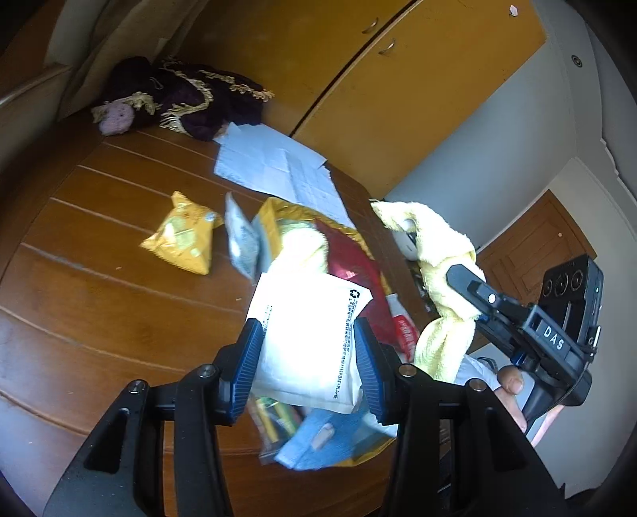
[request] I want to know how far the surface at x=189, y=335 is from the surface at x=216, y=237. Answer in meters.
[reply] 0.118
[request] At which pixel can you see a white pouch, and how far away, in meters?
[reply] x=309, y=338, 0.113 m
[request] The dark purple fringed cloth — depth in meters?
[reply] 0.308
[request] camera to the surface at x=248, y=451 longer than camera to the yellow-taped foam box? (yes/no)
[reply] No yellow-taped foam box in view.
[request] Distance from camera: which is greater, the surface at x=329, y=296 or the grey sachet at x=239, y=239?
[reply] grey sachet at x=239, y=239
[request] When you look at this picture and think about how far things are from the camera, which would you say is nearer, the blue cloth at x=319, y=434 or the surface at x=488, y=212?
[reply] blue cloth at x=319, y=434
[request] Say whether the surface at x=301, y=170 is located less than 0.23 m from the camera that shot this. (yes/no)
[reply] No.
